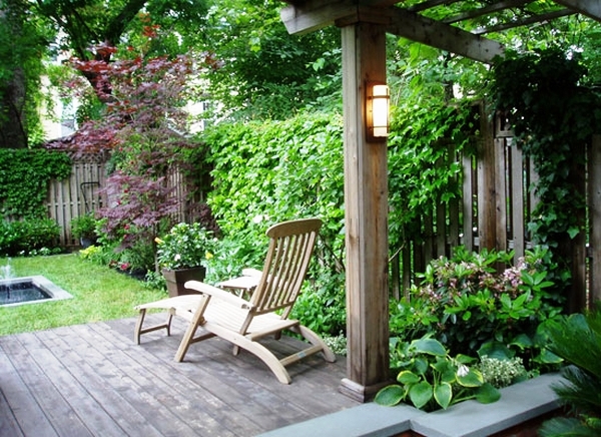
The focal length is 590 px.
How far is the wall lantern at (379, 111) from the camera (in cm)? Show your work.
Edges: (377, 83), (377, 139)
True size ~ 30.5 cm
Apparent size = 139 - 83 = 56 px
Distance = focal length * true size / apparent size = 590 * 30.5 / 56 = 321.3 cm
